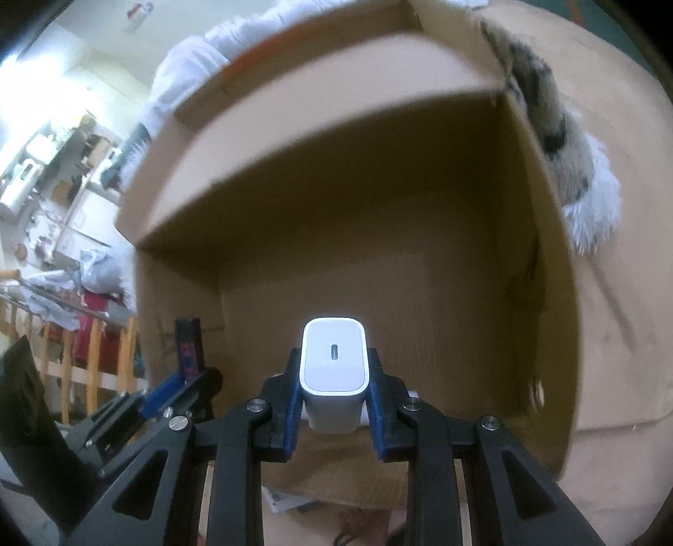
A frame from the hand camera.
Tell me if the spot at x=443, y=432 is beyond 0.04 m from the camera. Yes
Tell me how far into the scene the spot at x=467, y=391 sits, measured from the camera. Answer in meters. ~0.162 m
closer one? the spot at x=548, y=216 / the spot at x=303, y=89 The spot at x=548, y=216
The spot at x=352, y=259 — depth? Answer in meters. ~0.202 m
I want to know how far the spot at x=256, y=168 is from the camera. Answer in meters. ~0.117 m
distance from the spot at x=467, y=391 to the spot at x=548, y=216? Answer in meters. ~0.137 m
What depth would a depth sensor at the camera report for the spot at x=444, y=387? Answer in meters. ~0.170 m
